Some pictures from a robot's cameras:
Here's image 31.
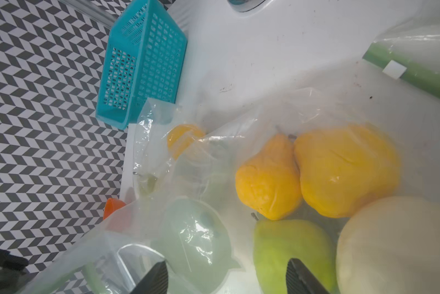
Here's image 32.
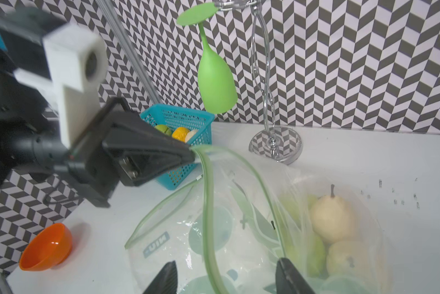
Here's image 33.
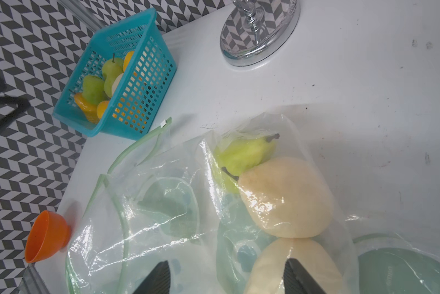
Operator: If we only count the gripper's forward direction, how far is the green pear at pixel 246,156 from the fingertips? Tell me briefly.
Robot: Approx. 108 mm.
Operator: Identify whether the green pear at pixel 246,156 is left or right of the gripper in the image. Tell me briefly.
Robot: Right, that's it.
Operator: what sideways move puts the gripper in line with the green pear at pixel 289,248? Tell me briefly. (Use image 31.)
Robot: 57 mm right.
